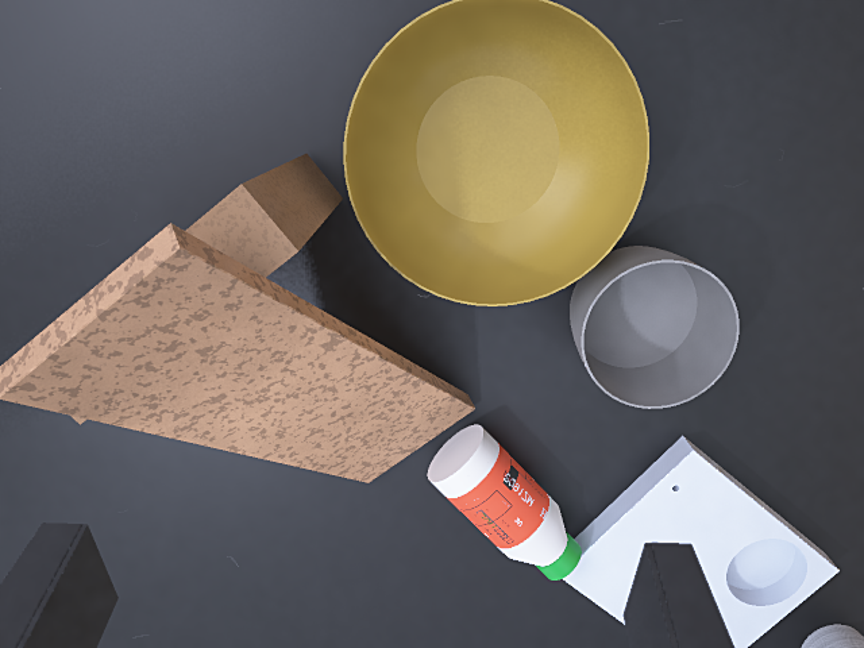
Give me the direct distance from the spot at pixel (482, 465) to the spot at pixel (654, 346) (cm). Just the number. 13.0
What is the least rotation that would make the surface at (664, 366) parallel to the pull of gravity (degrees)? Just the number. 8
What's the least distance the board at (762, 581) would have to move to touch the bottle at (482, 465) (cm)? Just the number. 0.7
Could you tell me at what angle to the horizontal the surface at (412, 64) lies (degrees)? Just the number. 48
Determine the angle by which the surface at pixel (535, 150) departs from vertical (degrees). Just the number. 90
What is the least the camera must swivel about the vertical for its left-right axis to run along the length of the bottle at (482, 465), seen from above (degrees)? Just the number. 48
